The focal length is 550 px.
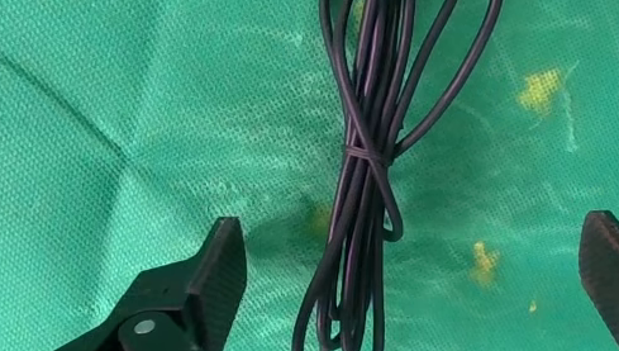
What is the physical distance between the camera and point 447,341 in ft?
0.579

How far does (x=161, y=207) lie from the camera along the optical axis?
0.158 metres

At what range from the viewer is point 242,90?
153 millimetres

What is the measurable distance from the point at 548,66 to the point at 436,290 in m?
0.078

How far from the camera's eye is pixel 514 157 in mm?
166

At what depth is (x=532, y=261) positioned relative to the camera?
0.174 m

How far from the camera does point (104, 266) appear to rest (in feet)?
0.525

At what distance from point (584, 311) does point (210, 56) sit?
0.481 ft

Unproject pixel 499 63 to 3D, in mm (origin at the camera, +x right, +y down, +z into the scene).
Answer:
(56, -33, 159)

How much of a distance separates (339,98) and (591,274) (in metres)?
0.083

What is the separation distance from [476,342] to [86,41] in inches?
5.75

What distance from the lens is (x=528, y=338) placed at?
0.589 feet

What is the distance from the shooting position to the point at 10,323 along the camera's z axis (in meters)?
0.161

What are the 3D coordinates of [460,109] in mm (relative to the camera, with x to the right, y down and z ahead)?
(45, -20, 161)

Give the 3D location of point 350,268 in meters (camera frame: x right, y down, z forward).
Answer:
(0.012, 0.026, 0.155)

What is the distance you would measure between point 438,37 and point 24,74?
10.7 cm

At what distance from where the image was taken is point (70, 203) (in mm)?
155

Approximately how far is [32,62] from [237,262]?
0.233 ft
